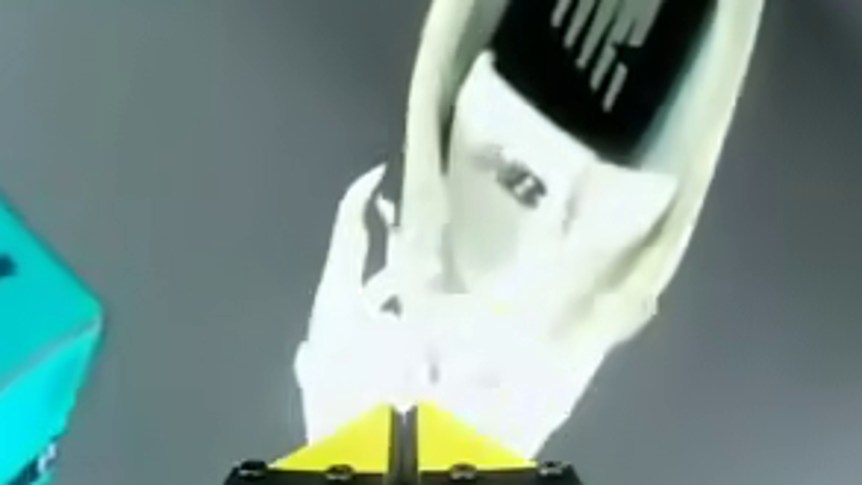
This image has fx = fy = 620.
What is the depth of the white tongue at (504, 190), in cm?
13.6
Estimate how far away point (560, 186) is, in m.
0.127
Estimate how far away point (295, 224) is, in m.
0.266
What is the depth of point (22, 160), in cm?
30.5
